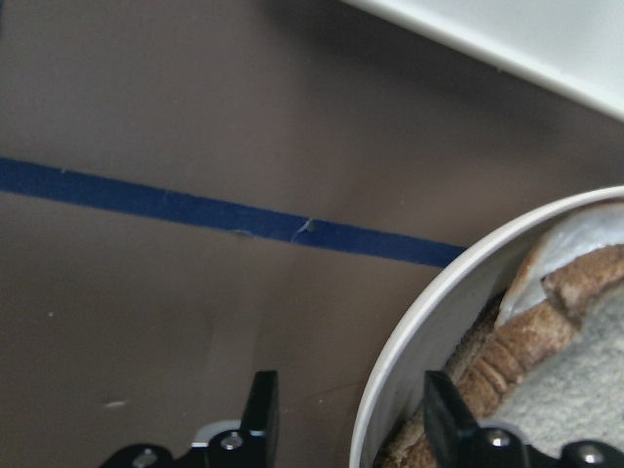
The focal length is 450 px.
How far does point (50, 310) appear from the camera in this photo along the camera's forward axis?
14.3 centimetres

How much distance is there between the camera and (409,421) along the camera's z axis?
0.597ft

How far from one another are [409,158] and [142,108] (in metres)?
0.088

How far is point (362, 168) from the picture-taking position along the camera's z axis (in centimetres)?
15.6

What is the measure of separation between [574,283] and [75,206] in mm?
151

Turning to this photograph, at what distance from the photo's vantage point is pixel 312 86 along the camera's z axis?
144mm

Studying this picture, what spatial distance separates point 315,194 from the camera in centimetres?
15.4

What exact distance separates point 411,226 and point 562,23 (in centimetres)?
8.7

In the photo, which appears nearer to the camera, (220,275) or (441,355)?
(220,275)

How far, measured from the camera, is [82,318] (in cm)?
14.6

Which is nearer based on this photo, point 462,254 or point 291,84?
point 291,84

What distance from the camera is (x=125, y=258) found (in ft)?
0.473

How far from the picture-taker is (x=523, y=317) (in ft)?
0.475

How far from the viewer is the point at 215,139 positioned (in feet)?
0.461

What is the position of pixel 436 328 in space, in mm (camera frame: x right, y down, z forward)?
(46, 35, 172)

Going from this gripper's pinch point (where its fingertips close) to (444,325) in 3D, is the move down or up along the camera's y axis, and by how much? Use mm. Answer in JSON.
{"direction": "up", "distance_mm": 23}

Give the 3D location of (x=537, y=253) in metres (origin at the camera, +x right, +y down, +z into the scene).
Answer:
(0.077, 0.006, 0.156)

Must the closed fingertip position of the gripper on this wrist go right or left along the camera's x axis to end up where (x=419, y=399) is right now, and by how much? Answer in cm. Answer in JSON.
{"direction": "right", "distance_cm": 3.0}

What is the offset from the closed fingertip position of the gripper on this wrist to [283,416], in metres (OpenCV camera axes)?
(-0.025, 0.014, 0.018)

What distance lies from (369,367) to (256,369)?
45 mm

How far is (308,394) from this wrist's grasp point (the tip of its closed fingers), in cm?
2.4

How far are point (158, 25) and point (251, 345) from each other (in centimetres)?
10.8

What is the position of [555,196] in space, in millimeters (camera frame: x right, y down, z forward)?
(96, -16, 180)

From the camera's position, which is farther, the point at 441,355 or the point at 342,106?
the point at 441,355

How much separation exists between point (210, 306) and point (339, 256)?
0.049 metres
